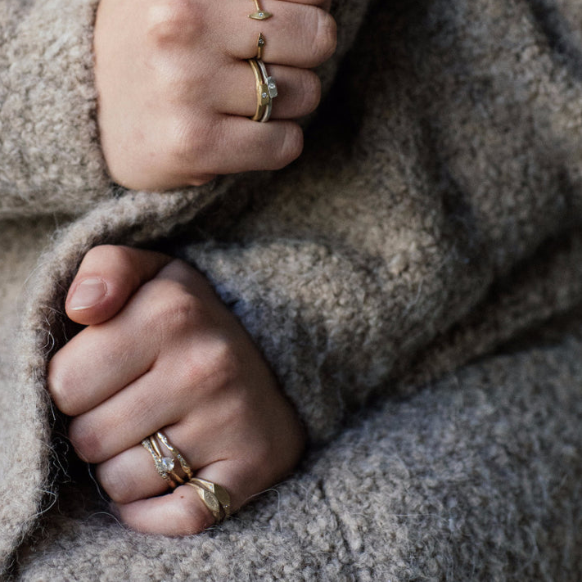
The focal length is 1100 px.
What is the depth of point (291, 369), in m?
0.35
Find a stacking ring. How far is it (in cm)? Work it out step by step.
Location: (263, 91)
Endpoints: (260, 60), (265, 121)
Span in the image = sqrt((265 - 260)**2 + (121 - 60)**2) = 61 px
Actual span ~ 1.8 cm
Depth = focal length * actual span / span in the image = 1100 * 1.8 / 61 = 32.5 cm
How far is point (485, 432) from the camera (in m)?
0.37
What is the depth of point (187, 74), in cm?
31.8
